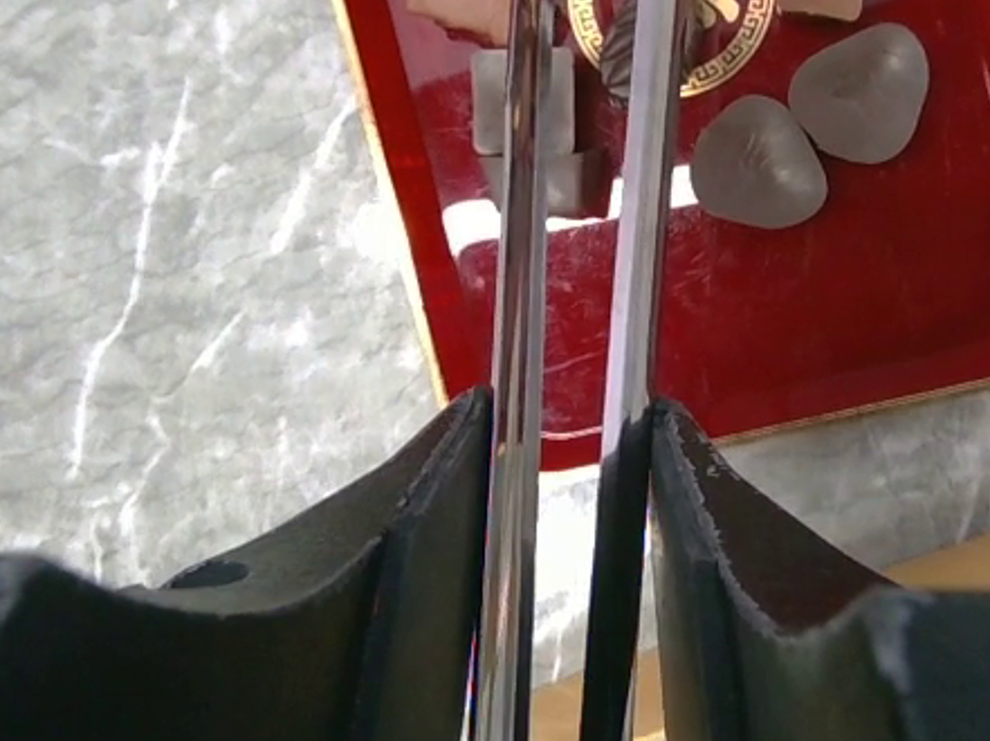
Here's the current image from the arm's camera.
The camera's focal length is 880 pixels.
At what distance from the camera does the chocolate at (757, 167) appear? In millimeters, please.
about 215 mm
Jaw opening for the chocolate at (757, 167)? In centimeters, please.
about 3.0 cm
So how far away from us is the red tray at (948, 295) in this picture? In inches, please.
about 9.1 in
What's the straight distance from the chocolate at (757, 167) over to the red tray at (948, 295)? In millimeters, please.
about 63 mm
